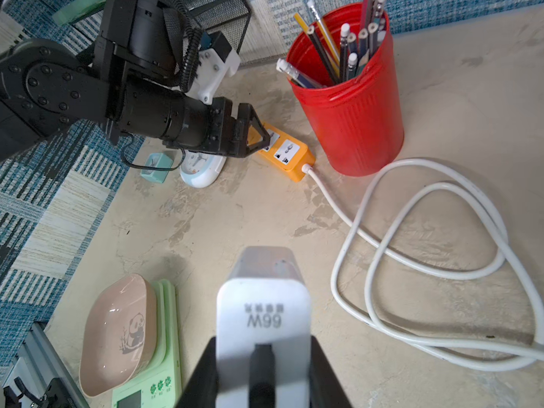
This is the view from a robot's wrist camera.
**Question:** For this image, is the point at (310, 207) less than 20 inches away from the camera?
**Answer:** yes

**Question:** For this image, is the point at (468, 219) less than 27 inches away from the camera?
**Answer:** yes

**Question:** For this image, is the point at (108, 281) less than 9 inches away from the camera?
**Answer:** no

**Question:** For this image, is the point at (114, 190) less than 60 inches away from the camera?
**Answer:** yes

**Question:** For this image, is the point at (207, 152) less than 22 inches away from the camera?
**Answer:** yes

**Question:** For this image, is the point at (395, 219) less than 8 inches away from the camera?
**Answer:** no

